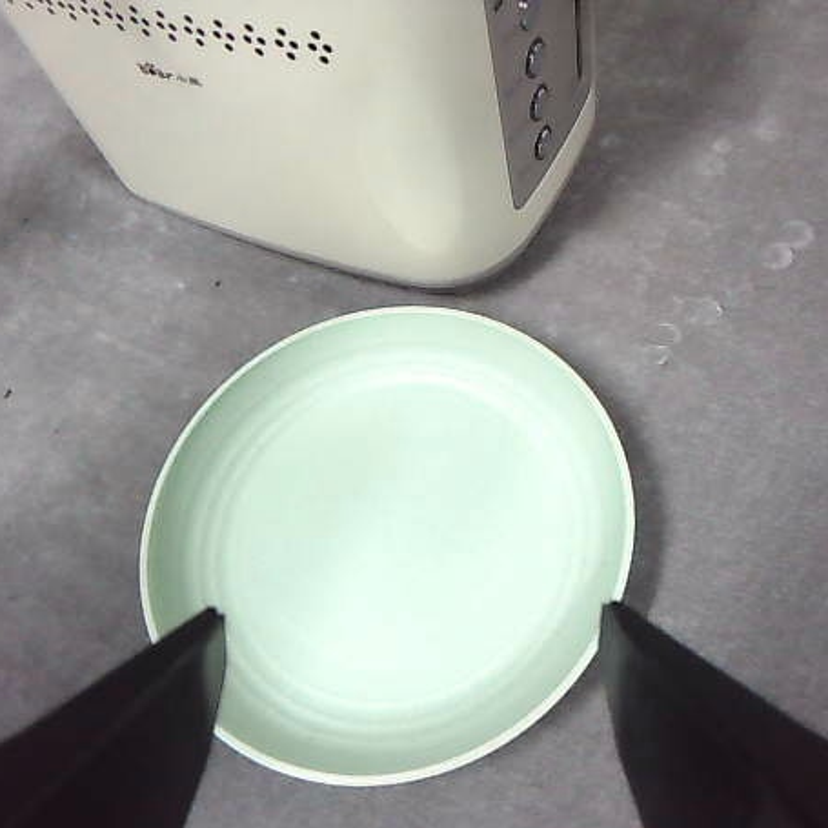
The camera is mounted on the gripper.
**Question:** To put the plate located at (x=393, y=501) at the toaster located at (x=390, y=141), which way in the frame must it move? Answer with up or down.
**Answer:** Up

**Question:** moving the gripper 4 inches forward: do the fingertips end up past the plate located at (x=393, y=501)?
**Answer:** Nope

